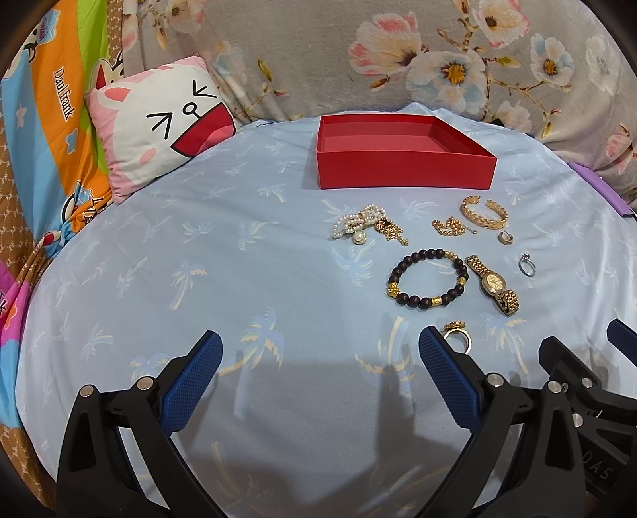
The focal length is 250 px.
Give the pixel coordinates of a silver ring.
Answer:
(526, 265)

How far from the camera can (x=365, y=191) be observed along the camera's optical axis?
282mm

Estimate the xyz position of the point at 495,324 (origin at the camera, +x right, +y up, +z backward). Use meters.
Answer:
(0.124, -0.046, -0.136)

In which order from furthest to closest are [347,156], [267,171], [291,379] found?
[267,171] > [347,156] > [291,379]

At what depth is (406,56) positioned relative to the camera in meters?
0.403

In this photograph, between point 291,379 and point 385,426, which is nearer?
point 385,426

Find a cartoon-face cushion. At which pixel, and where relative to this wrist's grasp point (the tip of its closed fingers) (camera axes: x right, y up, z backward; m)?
[159, 124], offset (-0.342, 0.324, -0.256)

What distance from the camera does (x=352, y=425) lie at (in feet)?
0.352

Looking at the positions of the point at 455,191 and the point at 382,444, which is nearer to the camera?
the point at 382,444

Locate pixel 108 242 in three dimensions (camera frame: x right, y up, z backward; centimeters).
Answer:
(-32.6, 2.6, -27.4)

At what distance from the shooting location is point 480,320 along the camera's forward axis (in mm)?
140

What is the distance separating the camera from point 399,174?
0.272m

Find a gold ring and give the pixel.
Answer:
(458, 337)

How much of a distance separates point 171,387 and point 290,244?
0.547 ft

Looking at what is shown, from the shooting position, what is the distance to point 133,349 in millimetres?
144

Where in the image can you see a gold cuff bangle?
(484, 213)

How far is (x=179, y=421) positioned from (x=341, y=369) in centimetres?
9.5

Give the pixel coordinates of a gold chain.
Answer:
[450, 226]

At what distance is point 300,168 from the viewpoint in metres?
0.352

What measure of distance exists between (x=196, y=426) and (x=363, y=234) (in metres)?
0.194

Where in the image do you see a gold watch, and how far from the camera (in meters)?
(494, 284), 0.154 meters

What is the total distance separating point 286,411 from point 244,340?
0.056 meters

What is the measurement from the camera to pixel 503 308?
14.1 cm
